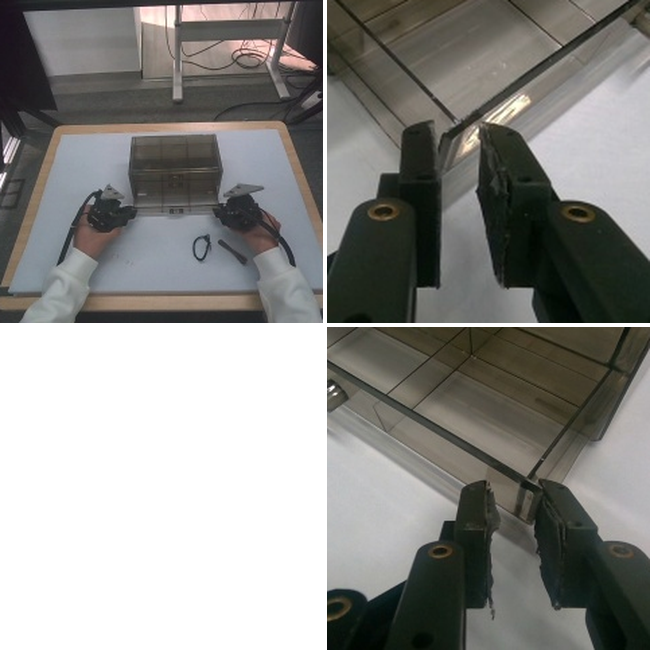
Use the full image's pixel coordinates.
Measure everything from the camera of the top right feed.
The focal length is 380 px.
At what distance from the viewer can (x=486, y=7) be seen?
164 mm

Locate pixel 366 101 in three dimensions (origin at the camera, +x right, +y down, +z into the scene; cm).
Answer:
(-4.1, -2.0, 12.4)

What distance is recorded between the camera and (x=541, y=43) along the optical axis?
16.2cm

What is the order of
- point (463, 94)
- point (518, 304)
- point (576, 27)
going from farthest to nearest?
point (576, 27), point (463, 94), point (518, 304)

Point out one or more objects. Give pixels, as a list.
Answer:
- box lid (552, 59)

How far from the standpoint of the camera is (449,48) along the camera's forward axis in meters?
0.150

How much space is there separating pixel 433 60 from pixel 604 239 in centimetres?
10.1

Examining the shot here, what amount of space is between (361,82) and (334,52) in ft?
0.045

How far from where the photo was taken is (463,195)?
0.376 ft

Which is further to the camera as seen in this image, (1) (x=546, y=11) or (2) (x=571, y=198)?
(1) (x=546, y=11)

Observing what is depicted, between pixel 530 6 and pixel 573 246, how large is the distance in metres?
0.132

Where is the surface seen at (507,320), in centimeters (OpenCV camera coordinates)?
(0.5, 4.6, 11.1)

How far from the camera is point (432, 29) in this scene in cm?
15.2

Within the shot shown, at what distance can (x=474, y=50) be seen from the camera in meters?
0.152

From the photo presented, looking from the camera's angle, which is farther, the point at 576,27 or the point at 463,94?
the point at 576,27

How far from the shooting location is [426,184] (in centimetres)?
7.5

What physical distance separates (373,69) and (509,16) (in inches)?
2.67

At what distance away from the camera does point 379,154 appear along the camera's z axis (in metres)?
0.124
